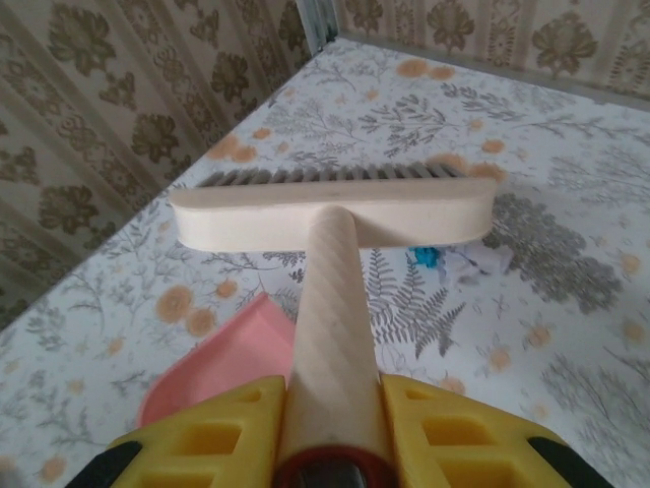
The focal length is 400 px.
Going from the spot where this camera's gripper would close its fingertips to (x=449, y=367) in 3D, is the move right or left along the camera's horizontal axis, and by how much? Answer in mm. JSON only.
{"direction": "right", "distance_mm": 91}

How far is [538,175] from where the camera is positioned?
376mm

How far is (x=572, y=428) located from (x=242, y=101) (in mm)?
571

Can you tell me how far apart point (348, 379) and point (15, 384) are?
44.6cm

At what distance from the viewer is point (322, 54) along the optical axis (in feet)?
1.91

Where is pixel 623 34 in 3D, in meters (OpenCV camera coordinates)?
(0.295, -0.209, 0.393)

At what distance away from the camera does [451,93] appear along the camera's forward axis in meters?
0.47

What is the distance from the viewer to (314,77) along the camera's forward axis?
553 millimetres

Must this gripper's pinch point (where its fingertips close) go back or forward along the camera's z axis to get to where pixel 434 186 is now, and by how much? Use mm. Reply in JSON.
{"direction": "forward", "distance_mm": 88}

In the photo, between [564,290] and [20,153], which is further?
[20,153]

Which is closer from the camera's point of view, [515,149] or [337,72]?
[515,149]

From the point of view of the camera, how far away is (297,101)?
532 millimetres

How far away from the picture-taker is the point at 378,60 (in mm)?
540

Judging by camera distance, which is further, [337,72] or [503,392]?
[337,72]

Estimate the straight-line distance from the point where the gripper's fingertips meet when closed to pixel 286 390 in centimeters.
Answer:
1.2

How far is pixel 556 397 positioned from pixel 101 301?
0.43m

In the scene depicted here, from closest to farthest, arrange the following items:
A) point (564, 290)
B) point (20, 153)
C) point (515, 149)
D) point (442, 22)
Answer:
point (564, 290)
point (515, 149)
point (20, 153)
point (442, 22)

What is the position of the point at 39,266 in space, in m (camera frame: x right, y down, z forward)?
(-0.364, 0.029, 0.494)

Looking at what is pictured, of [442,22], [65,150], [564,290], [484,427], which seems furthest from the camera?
[442,22]

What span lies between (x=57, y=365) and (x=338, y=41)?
54.8 centimetres

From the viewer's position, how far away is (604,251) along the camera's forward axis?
0.32 metres

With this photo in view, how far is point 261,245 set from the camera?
181 mm

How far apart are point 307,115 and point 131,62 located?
0.716 feet

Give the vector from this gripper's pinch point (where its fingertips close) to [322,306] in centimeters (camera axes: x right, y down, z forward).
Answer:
(-0.3, -1.9, 1.4)

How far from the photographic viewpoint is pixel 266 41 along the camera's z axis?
594mm

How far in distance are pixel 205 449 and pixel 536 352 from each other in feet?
0.92

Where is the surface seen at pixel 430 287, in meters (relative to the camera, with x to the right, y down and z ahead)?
(0.087, 0.037, 0.339)
